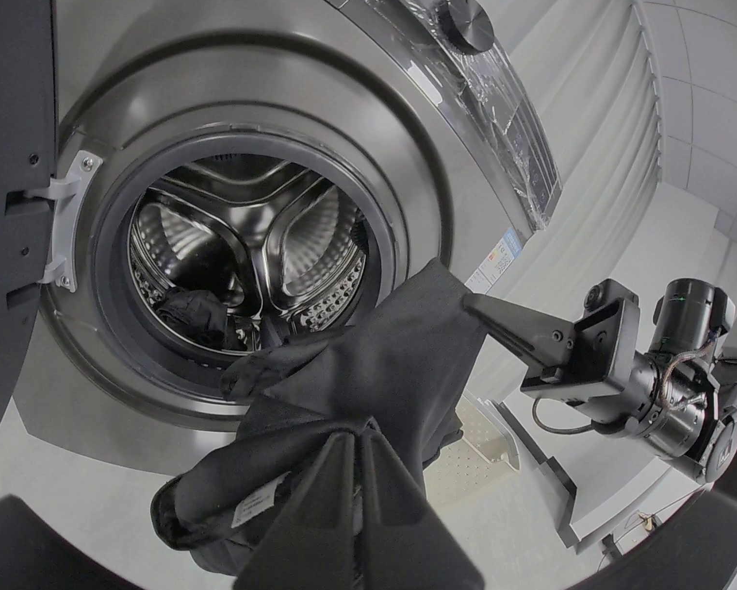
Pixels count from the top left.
### Depth estimate for the surface at (x=368, y=300), please. Give it in centimetres.
About 31.6 centimeters.

### How far from the camera would you say the surface at (x=492, y=401) is (centimetres)?
206.3 centimeters or so.

### The surface at (x=515, y=408) — depth (centimetres)?
I'd estimate 201.6 centimeters.

### What's nearer the camera in this picture, the surface at (x=366, y=122) or the surface at (x=425, y=187)?
Looks like the surface at (x=366, y=122).

### Checking: how far is the surface at (x=507, y=109) from my camera right now (centimetres)?
Maybe 21.2 centimeters.

### For this image, determine the depth of the surface at (x=433, y=379). Give it in centimetres.
Depth: 14.7 centimeters.

